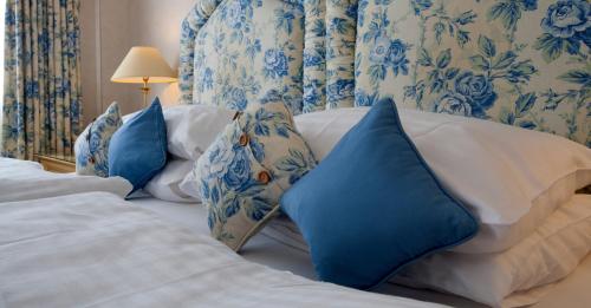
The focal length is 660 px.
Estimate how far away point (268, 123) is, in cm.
207.4
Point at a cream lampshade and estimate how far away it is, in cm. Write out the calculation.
Location: (144, 70)
Edge pixels: (117, 69), (174, 71)
Span in pixels = sqrt((174 - 117)**2 + (71 - 69)**2) = 57 px
Real span ~ 34.4 cm
Distance from the camera = focal length * real span / span in pixels = 660 * 34.4 / 57 = 398.3 cm
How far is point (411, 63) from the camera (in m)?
2.36
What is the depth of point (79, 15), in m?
5.00
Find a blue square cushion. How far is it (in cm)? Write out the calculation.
Location: (374, 205)
Edge pixels: (312, 255), (426, 165)
Span in pixels = sqrt((426 - 312)**2 + (255 - 165)**2) = 145 px
Real span ~ 36.0 cm
Distance from the camera = focal length * real span / span in pixels = 660 * 36.0 / 145 = 163.9 cm
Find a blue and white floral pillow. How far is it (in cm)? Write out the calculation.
Location: (251, 170)
Edge pixels: (218, 238), (284, 104)
Span in pixels = sqrt((284 - 218)**2 + (238 - 104)**2) = 149 px
Real span ~ 45.8 cm
Distance from the camera = focal length * real span / span in pixels = 660 * 45.8 / 149 = 202.9 cm
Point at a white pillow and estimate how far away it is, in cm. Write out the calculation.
Location: (194, 128)
Edge pixels: (168, 142), (234, 111)
Span in pixels = sqrt((234 - 168)**2 + (142 - 111)**2) = 73 px
Real span ~ 29.4 cm
Distance from the camera = focal length * real span / span in pixels = 660 * 29.4 / 73 = 265.8 cm
